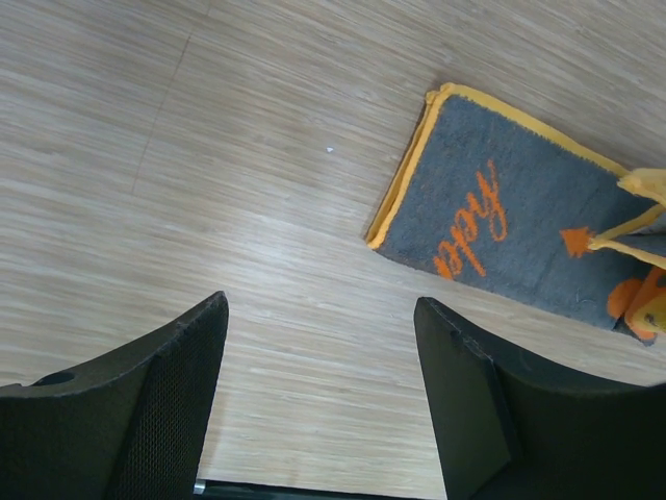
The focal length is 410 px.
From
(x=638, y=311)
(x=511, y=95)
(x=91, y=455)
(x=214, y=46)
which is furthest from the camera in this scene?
(x=638, y=311)

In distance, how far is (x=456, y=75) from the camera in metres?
0.271

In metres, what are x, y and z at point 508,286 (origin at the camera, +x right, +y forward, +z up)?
(0.143, 0.335, -0.028)

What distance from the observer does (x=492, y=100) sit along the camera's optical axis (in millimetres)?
276

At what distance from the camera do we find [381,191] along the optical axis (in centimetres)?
29.0

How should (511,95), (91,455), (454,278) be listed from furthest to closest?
(454,278)
(511,95)
(91,455)

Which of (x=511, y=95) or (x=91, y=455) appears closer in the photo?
(x=91, y=455)

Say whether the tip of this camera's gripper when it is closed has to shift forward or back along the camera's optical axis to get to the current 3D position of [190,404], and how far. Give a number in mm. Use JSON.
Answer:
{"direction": "back", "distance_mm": 45}

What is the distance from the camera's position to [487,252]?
31.9cm

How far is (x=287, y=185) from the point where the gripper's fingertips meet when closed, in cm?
14.4

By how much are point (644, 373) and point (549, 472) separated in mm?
456

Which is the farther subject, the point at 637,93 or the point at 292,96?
the point at 637,93

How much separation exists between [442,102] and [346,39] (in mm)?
74

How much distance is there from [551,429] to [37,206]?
11.53 inches

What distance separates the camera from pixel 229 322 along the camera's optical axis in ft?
0.997

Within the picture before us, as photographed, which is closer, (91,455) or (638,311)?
(91,455)

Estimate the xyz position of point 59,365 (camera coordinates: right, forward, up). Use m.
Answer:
(-0.197, 0.290, -0.081)

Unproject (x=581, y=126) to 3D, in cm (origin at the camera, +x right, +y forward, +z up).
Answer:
(18.4, 30.2, 9.4)

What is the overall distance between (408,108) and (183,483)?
247 mm

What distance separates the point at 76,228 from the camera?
260 millimetres

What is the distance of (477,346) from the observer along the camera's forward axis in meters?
0.094

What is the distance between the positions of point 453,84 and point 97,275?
0.268 m

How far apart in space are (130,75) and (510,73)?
244 millimetres

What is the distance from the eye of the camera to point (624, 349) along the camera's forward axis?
0.395 m

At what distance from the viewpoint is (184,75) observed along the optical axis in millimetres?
241

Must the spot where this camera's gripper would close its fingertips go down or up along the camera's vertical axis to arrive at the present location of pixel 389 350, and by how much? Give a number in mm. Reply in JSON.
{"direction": "down", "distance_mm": 64}

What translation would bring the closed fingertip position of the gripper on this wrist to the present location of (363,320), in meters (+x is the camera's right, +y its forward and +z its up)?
(0.027, 0.176, -0.036)
